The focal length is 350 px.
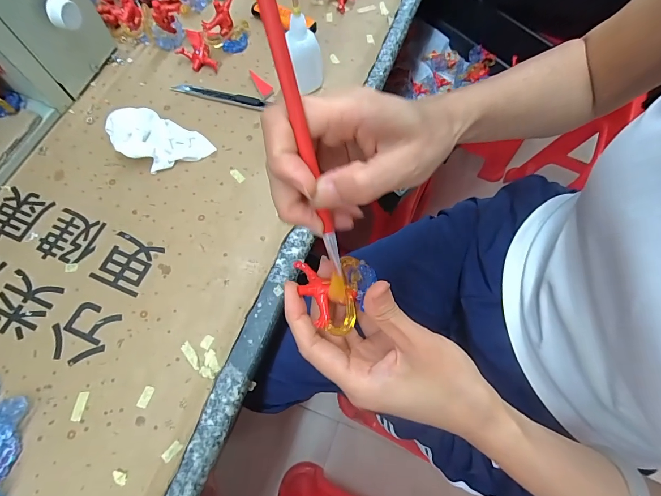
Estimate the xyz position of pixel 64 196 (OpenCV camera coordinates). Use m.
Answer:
(-0.260, -0.051, 0.338)

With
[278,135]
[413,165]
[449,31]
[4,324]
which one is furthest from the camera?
[449,31]

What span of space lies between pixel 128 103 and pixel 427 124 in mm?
351

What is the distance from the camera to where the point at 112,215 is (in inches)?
13.04

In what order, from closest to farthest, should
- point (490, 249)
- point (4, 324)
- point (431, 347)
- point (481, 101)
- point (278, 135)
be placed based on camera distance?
point (278, 135), point (431, 347), point (481, 101), point (4, 324), point (490, 249)

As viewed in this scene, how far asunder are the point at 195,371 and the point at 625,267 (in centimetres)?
31.3

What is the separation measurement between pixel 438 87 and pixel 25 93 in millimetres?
666

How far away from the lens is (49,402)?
0.897ft

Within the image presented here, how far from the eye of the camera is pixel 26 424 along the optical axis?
268 mm

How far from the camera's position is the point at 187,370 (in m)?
0.285

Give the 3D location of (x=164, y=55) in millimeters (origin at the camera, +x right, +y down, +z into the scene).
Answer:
(-193, -224, 403)

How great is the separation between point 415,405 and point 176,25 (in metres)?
0.467

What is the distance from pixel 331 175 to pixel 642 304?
197 mm

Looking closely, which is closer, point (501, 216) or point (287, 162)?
point (287, 162)

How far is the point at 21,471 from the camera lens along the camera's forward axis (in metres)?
0.257

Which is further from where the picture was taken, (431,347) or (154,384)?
(154,384)

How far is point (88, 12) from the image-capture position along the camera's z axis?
0.357m

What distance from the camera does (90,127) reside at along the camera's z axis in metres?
0.369

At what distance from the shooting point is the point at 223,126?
0.371 meters

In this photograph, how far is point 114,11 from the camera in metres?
0.413

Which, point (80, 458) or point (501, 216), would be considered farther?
point (501, 216)

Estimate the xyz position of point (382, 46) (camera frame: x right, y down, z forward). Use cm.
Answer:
(6.4, -24.9, 42.7)

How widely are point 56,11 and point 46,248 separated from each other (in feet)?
0.710
